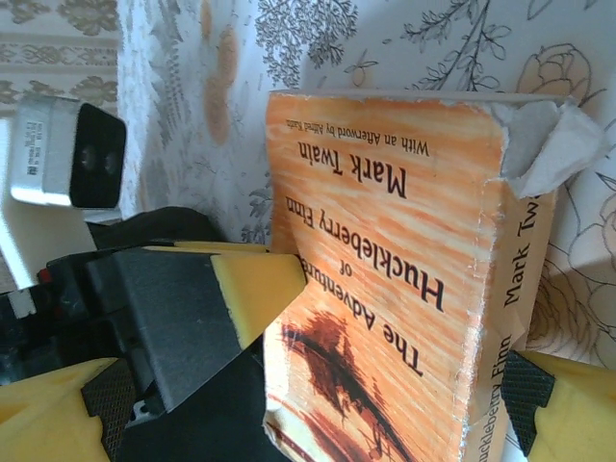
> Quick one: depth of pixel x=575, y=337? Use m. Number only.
0.093
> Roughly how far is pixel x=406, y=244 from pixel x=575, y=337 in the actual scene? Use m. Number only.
0.048
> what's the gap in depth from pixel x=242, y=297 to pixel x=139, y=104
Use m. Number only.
0.319
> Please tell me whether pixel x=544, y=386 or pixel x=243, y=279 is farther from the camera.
pixel x=243, y=279
